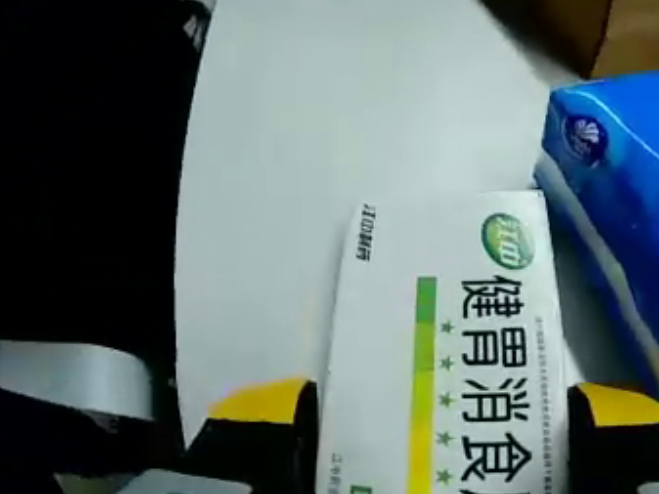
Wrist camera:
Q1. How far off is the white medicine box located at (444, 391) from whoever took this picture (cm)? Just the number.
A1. 10.0

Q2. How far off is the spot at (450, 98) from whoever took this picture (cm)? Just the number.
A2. 19.7

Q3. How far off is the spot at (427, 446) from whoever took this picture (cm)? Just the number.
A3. 9.3

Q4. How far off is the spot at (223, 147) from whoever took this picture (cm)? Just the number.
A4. 21.7

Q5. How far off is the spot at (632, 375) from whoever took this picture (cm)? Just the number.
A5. 10.8

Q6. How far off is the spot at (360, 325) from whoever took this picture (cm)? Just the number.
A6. 11.8

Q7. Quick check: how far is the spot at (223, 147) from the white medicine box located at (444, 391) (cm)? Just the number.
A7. 17.2

